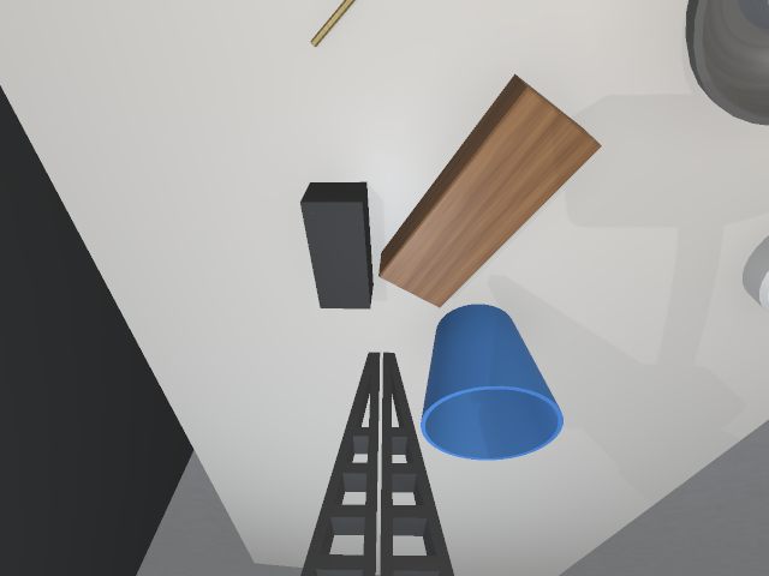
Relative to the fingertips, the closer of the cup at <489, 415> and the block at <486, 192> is the block.
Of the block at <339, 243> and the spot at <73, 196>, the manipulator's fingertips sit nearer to the block at <339, 243>.
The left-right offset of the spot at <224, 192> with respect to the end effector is 4 inches to the left.
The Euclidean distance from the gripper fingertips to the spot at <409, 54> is 6 inches.
